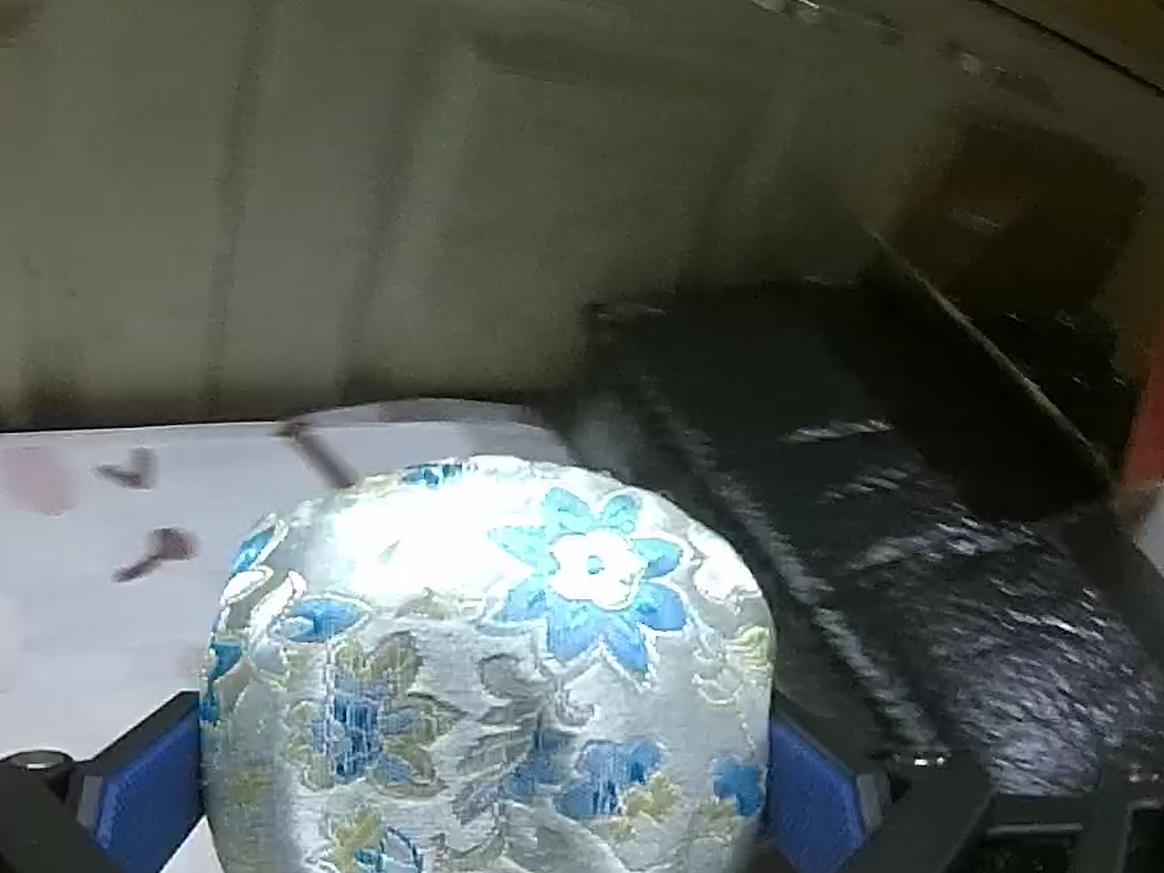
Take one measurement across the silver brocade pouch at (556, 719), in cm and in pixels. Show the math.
Real size: about 7.5 cm
Opposite edges: (203, 719), (769, 719)
Size in the image = 769 - 203 = 566 px
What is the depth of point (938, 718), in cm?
34.8
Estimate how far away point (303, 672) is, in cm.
11.9
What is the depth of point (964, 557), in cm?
41.1
